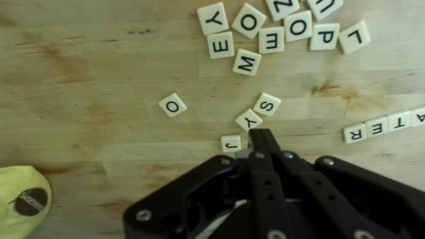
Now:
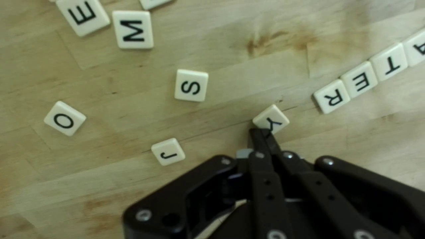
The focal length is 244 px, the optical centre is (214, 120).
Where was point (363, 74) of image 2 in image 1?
[380, 124]
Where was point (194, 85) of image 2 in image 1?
[269, 105]
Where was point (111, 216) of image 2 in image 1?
[166, 179]
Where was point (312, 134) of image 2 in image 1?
[332, 155]
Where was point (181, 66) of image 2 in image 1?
[265, 90]
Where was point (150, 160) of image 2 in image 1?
[214, 146]
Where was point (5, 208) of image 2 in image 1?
[93, 155]
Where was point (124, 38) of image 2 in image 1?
[238, 66]
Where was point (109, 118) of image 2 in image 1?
[200, 111]
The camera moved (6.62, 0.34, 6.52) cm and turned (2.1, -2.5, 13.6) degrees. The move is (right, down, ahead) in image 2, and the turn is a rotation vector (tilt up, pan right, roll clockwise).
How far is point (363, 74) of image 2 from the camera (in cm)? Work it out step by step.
Match in image 1: (380, 124)
Lens distortion: small
Without the rotation = (380, 124) rotated by (-2.1, 2.5, -13.6) degrees = (393, 92)
Disparity in x = 393 − 363 = 30 px
Pixels from centre = 393 − 214 = 179 px
Depth = (focal length × move right − pixels from centre × move ahead) ÷ disparity = (244 × 6.62 − 179 × 6.52) ÷ 30 = (1615.28 − 1167.08) ÷ 30 = 448.2 ÷ 30 = 14.9 cm
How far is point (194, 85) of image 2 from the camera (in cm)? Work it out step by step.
Match in image 1: (269, 105)
Lens distortion: small
Without the rotation = (269, 105) rotated by (-2.1, 2.5, -13.6) degrees = (276, 100)
Disparity in x = 276 − 194 = 82 px
Pixels from centre = 276 − 214 = 62 px
Depth = (focal length × move right − pixels from centre × move ahead) ÷ disparity = (244 × 6.62 − 62 × 6.52) ÷ 82 = (1615.28 − 404.24) ÷ 82 = 1211.04 ÷ 82 = 14.8 cm
